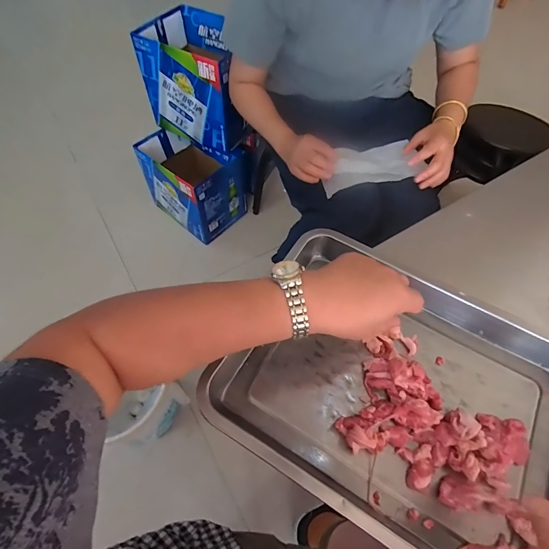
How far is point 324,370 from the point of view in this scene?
42.2cm

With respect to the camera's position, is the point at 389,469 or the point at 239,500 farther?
the point at 239,500

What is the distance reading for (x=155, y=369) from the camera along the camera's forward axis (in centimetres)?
28.9

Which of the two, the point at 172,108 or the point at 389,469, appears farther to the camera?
the point at 172,108

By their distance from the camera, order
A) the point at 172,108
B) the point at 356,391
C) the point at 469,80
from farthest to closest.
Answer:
1. the point at 172,108
2. the point at 469,80
3. the point at 356,391

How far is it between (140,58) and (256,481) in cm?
112.6

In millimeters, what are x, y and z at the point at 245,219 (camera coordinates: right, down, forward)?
(-111, -207, 1284)

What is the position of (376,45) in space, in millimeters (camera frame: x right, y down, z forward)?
(216, -485, 719)

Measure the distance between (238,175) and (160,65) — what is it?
0.359 meters

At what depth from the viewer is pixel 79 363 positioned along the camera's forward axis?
0.244 metres

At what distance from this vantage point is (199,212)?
1.047 meters

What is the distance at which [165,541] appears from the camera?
0.409 m

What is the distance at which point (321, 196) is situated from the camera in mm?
691

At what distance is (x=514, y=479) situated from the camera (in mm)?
362

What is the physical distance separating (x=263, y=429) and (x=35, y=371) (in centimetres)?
23.3

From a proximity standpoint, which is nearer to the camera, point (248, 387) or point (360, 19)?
point (248, 387)

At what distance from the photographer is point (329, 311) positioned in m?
0.289

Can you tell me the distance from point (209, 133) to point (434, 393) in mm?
900

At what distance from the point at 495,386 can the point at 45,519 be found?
44.8 centimetres

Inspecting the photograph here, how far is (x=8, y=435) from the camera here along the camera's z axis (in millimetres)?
177

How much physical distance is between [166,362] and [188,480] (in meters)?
0.609

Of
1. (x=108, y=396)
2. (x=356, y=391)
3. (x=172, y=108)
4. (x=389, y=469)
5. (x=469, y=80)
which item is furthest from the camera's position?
(x=172, y=108)

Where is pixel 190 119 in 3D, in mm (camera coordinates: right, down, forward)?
(-248, -458, 1004)
